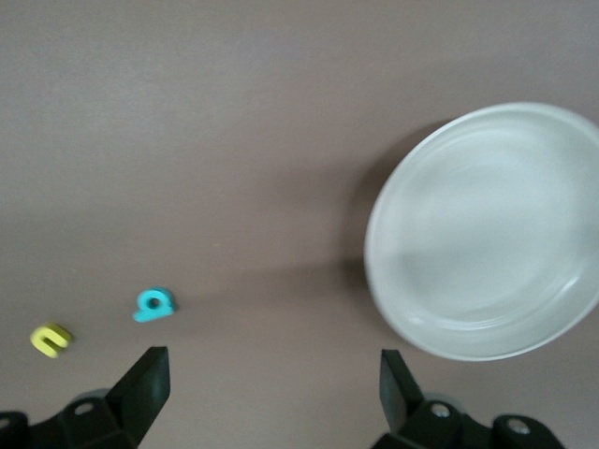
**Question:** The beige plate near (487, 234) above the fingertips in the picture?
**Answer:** Yes

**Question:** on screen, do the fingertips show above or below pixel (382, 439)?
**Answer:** Above

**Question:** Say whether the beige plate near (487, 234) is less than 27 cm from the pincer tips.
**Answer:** Yes

